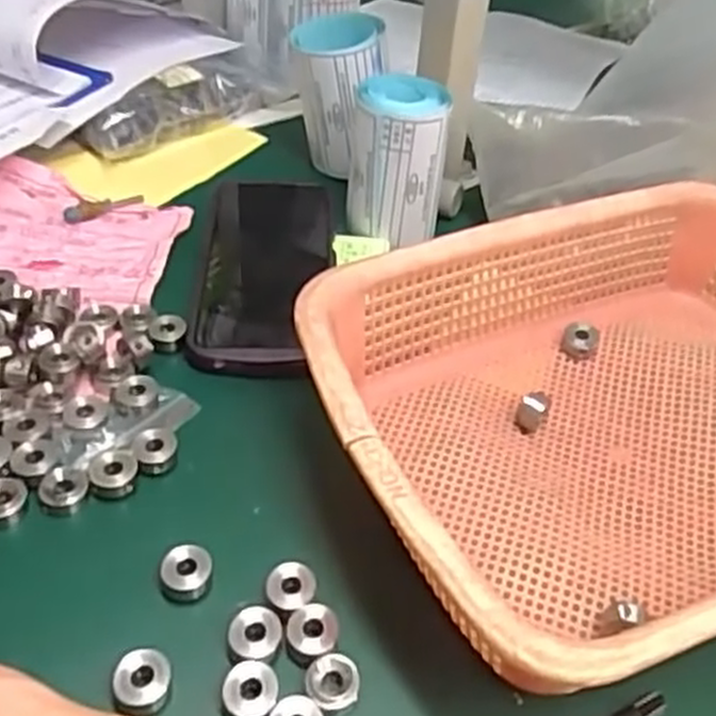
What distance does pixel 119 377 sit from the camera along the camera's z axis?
1.379 feet

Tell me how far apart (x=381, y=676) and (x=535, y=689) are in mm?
58

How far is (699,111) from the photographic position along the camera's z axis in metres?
0.449

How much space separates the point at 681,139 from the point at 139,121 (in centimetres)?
37.5

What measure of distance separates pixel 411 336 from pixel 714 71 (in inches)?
8.75

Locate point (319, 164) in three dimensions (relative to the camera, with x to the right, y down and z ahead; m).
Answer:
(-0.028, -0.143, 0.588)

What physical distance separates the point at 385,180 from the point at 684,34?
191 mm

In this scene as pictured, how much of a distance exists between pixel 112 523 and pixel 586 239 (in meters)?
0.281

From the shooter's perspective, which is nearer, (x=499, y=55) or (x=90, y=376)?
(x=90, y=376)

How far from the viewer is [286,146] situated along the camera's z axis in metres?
0.630

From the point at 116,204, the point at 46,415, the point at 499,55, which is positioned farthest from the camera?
the point at 499,55

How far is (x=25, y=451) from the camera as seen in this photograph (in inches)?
15.01

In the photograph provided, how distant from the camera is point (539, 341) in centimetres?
47.4

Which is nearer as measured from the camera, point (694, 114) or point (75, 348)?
point (75, 348)

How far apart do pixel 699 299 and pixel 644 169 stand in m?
0.087

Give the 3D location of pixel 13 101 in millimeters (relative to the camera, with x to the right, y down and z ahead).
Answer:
(-239, -179, 564)

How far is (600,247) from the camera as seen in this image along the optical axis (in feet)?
1.496

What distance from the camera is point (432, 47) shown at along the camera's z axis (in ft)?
1.617

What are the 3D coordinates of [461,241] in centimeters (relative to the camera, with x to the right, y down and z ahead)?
(5.4, -6.1, 41.7)

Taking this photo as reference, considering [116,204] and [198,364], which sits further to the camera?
[116,204]

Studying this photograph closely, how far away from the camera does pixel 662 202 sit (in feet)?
1.498

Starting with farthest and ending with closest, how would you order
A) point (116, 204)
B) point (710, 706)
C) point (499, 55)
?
point (499, 55), point (116, 204), point (710, 706)

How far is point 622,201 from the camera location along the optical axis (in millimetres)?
450
